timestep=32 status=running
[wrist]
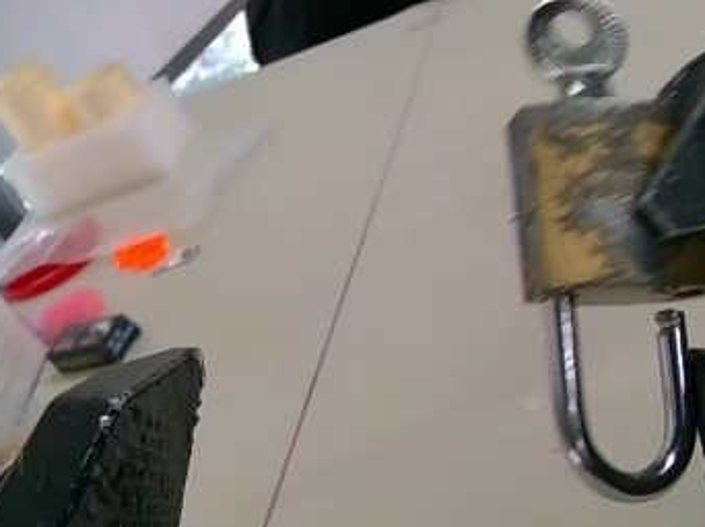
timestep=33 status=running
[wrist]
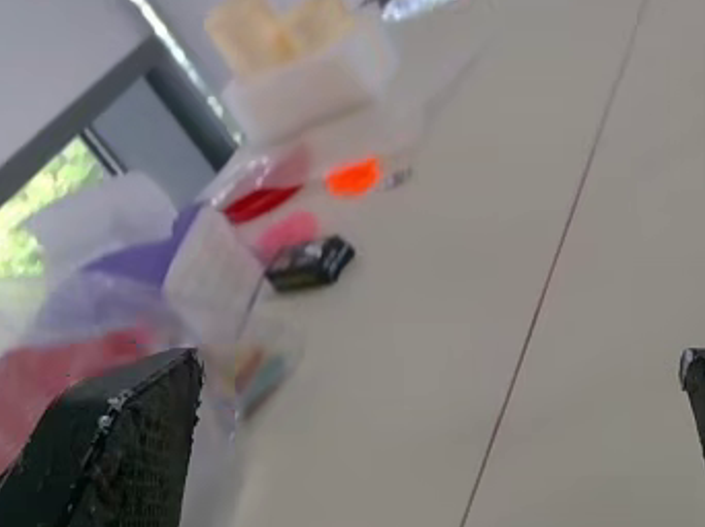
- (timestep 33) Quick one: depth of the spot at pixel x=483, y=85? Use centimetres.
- 53.1cm
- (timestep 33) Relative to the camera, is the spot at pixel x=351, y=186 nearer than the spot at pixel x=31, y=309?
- No
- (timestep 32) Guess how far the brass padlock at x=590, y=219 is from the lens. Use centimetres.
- 9.9cm
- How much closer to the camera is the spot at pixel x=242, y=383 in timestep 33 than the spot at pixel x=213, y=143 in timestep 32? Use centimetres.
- 27.9cm
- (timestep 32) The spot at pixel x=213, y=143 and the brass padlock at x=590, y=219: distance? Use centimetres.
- 55.2cm
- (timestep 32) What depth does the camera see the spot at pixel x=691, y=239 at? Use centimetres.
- 9.6cm
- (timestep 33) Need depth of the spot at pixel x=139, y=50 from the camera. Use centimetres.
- 92.4cm
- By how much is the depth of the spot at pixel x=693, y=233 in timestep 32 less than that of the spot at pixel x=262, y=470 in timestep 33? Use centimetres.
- 22.7cm
